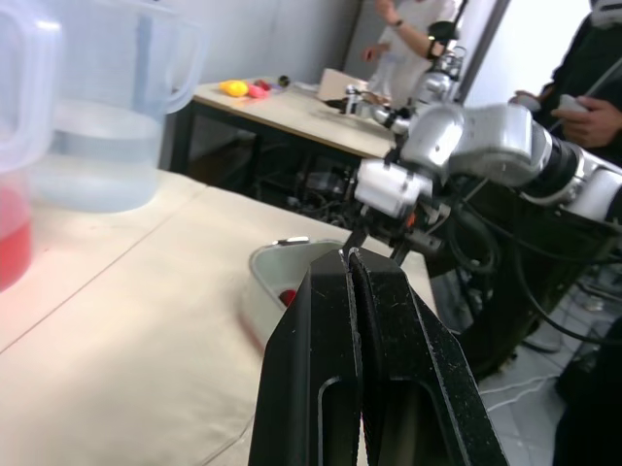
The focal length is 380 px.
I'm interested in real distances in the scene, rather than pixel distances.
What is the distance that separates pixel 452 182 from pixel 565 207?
113 millimetres

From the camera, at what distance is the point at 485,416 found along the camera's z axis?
5.6 centimetres

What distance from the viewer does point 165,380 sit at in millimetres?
309

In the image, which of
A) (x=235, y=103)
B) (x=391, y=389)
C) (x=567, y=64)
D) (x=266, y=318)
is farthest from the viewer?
(x=235, y=103)

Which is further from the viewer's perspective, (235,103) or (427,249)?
(235,103)

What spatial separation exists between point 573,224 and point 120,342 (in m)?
0.44

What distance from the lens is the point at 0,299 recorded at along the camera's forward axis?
1.108 feet

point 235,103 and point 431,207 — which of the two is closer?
point 431,207

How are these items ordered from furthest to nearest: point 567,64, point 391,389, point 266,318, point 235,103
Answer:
point 235,103 → point 567,64 → point 266,318 → point 391,389

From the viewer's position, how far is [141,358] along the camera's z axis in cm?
32.1

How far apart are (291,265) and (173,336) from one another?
0.13 metres

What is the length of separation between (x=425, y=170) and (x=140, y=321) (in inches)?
11.66

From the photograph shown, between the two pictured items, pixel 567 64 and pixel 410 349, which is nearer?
pixel 410 349

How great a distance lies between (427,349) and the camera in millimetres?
61

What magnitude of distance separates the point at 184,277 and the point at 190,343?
10.0cm

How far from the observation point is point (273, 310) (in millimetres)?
317

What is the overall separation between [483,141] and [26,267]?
44.7 centimetres

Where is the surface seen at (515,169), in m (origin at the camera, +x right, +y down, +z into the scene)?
(0.179, -0.055, 0.338)

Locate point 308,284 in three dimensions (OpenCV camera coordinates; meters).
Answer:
(-0.001, 0.010, 0.072)

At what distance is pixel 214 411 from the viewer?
297 mm

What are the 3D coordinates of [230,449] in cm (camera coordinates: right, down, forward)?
(-5.9, 15.6, 27.0)

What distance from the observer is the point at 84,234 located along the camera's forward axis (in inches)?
17.72

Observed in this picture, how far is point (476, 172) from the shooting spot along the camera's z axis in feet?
1.15
